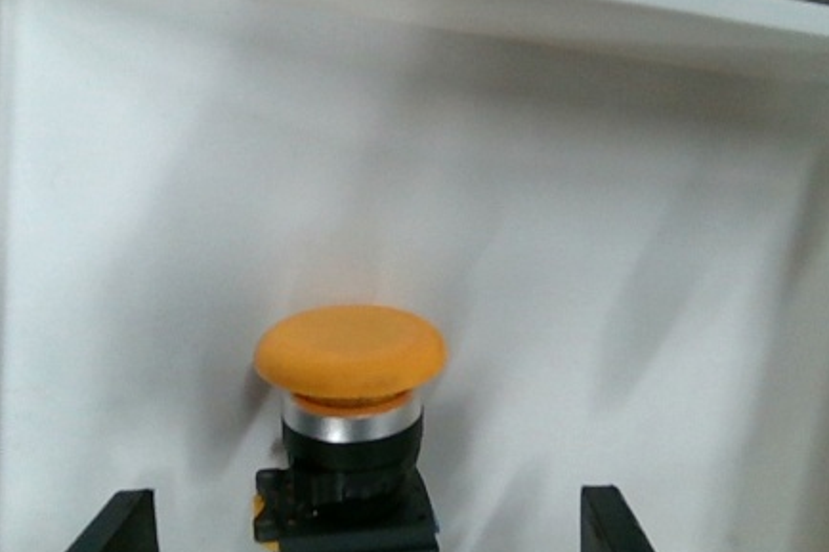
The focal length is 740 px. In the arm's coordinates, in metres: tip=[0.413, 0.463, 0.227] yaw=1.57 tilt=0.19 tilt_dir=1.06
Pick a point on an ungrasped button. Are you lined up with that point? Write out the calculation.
Ungrasped button: pixel (350, 421)
Spot straight below the gripper: (368, 501)
Gap right in the image ≈ -0.005 m
Gap up in the image ≈ 0.027 m
Image right, in the arm's axes = (cos(yaw), sin(yaw)) = (cos(1.57), sin(1.57)) = (0.001, 1.000)
Image up, in the arm's axes = (-sin(yaw), cos(yaw)) = (-1.000, 0.001)
Move = gap right × image right + gap up × image up = -0.005 × (0.001, 1.000) + 0.027 × (-1.000, 0.001) = (-0.027, -0.005) m
Goal = tip + move = (0.413, 0.463) + (-0.027, -0.005) = (0.386, 0.458) m
Distance to move = √((-0.027)² + (-0.005)²) = 0.027 m
Lined up (within 0.02 m)? 0.027 ≥ 0.02, so no
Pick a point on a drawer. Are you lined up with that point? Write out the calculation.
Drawer: pixel (90, 153)
Spot straight below the gripper: (368, 501)
Gap right in the image ≈ -0.054 m
Gap up in the image ≈ 0.078 m
Image right, in the arm's axes = (cos(yaw), sin(yaw)) = (cos(1.57), sin(1.57)) = (0.001, 1.000)
Image up, in the arm's axes = (-sin(yaw), cos(yaw)) = (-1.000, 0.001)
Move = gap right × image right + gap up × image up = -0.054 × (0.001, 1.000) + 0.078 × (-1.000, 0.001) = (-0.078, -0.054) m
Goal = tip + move = (0.413, 0.463) + (-0.078, -0.054) = (0.335, 0.409) m
Distance to move = √((-0.078)² + (-0.054)²) = 0.095 m
Lined up (within 0.02 m)? 0.095 ≥ 0.02, so no
